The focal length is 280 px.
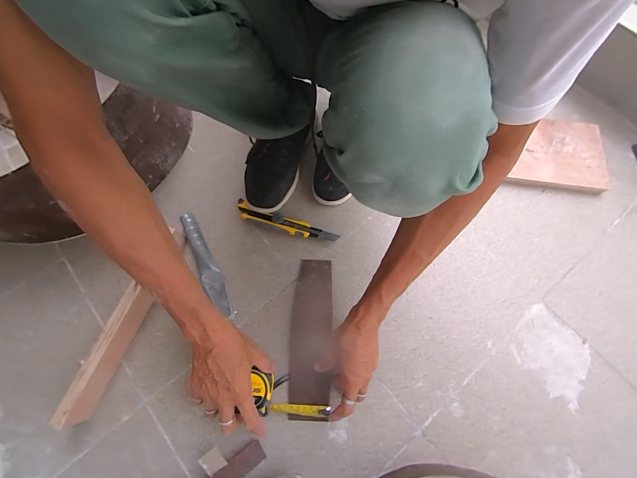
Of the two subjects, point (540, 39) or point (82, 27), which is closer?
point (82, 27)

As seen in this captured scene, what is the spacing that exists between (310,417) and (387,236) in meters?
0.33

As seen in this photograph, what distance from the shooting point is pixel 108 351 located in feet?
1.35

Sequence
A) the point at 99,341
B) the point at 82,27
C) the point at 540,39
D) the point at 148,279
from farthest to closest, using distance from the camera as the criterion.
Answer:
the point at 99,341 → the point at 148,279 → the point at 540,39 → the point at 82,27

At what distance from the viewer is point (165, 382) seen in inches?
17.45

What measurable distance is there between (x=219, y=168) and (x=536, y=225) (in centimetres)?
62.4

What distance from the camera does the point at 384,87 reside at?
0.507 feet

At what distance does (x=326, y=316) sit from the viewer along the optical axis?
465 millimetres

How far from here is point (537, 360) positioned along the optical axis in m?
0.46

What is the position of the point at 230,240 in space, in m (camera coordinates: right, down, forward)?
(-0.163, 0.003, 0.514)

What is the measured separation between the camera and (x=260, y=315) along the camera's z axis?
1.567 ft

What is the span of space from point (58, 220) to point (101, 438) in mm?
352

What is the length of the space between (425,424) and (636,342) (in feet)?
1.29

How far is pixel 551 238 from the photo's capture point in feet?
1.68

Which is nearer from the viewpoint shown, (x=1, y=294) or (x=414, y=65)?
(x=414, y=65)

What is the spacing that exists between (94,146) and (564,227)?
2.349 feet

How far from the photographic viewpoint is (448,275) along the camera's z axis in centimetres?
49.0

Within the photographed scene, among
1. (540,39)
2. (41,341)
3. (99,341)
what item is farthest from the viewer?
(41,341)

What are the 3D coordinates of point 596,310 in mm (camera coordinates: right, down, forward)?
(482, 124, 481)

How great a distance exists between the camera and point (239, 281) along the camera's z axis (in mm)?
494

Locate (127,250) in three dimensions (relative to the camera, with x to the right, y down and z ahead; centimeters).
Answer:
(-19.6, 1.2, 28.4)

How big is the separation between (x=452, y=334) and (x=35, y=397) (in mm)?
673

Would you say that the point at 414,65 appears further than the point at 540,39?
No
